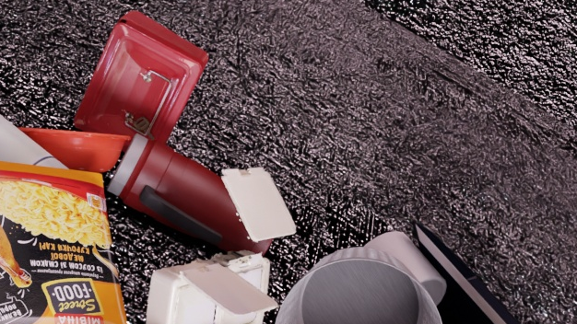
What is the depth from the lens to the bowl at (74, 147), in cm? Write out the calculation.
Opposite edges: (19, 127), (130, 137)
Real size across the line of sight ≈ 12.9 cm
Apparent size = √((130 - 19)² + (137 - 127)²) = 111 px
Focal length ≈ 850 px
Depth = focal length × real size / apparent size = 850 × 12.9 / 111 = 98.8 cm
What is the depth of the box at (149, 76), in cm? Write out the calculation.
Opposite edges: (144, 14), (85, 131)
Real size across the line of sight ≈ 17.1 cm
Apparent size = √((144 - 85)² + (131 - 14)²) = 131 px
Depth = focal length × real size / apparent size = 850 × 17.1 / 131 = 111.0 cm
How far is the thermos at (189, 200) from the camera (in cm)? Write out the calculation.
Opposite edges: (120, 163), (271, 241)
Real size across the line of sight ≈ 20.3 cm
Apparent size = √((271 - 120)² + (241 - 163)²) = 170 px
Depth = focal length × real size / apparent size = 850 × 20.3 / 170 = 101.5 cm
